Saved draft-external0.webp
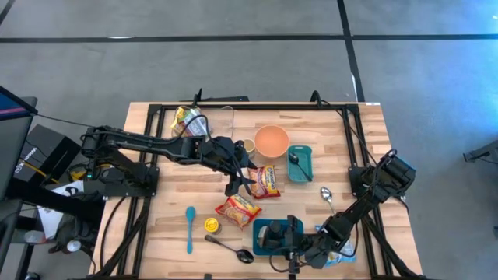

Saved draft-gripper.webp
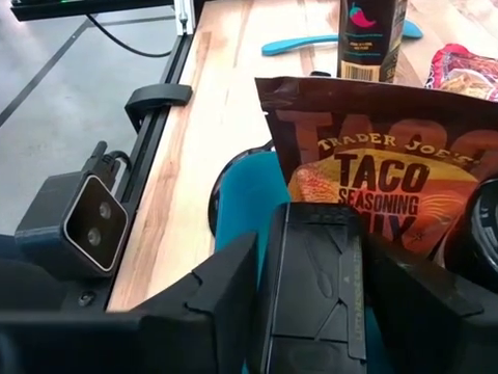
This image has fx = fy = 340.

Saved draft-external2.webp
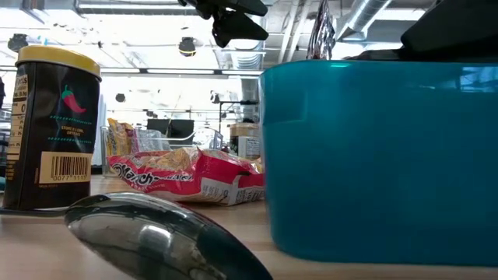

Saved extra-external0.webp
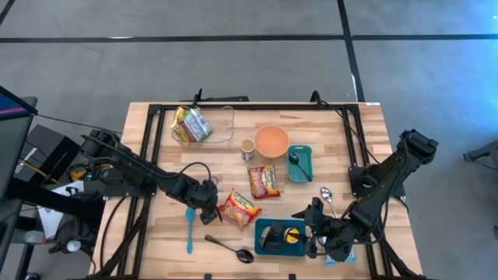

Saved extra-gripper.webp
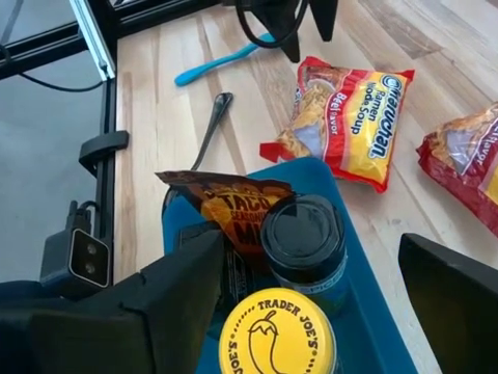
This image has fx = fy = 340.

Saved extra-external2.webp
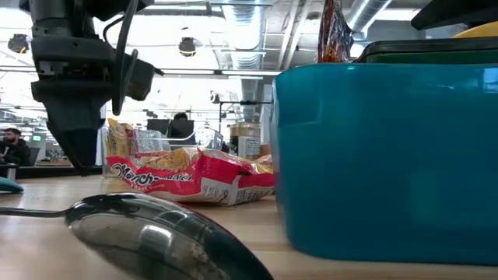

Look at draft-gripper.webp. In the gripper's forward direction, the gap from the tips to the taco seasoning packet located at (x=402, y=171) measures 1.4 cm.
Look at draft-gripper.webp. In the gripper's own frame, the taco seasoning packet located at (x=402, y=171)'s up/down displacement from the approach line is 2.0 cm up.
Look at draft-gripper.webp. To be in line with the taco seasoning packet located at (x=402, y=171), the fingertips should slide 3.1 cm to the right.
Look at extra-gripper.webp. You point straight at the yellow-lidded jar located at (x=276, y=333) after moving 1.3 cm to the left and 5.0 cm down.
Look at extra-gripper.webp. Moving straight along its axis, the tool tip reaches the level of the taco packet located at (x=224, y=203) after 9.8 cm.
